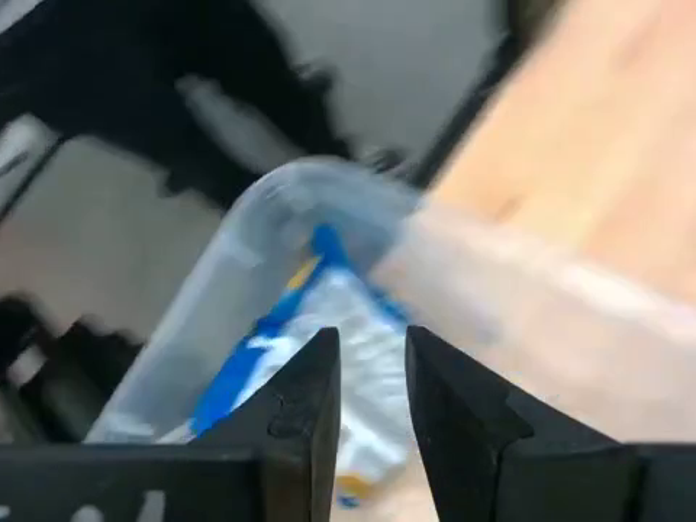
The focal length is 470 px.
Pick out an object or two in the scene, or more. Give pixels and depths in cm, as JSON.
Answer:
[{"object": "packet", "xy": [361, 341], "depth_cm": 24.3}]

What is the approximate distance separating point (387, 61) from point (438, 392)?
5.265ft

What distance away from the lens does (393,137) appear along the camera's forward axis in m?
1.429

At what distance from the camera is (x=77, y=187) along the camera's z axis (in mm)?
1729

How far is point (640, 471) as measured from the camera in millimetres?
38

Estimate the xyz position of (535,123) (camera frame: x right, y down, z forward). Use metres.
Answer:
(0.128, -0.094, 0.326)

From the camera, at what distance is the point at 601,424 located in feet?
0.844

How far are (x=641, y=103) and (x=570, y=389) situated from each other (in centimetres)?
18.8

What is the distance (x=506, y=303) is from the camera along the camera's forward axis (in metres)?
0.295

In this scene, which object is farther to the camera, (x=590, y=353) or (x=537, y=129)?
(x=537, y=129)

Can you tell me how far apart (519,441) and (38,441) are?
0.418 metres

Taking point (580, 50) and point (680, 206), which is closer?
point (680, 206)

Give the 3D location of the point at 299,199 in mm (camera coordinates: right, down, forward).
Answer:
(-22, -28, 213)

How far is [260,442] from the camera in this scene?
57 millimetres

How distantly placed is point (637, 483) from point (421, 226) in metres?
0.296

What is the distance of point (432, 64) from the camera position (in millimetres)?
1476

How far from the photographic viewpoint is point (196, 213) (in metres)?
1.496

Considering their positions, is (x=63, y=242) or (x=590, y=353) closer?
(x=590, y=353)
